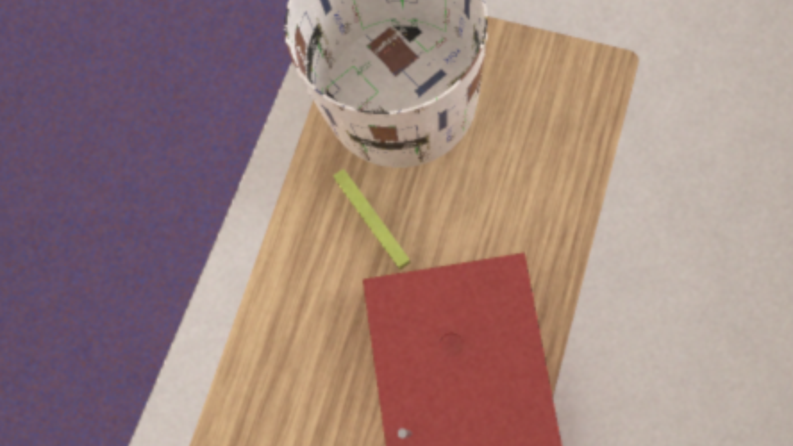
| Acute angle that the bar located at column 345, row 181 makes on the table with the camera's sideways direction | 56 deg |
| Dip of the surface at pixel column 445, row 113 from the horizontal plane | 88 deg |
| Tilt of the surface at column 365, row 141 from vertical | 4 deg |
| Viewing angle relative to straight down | 19 deg |
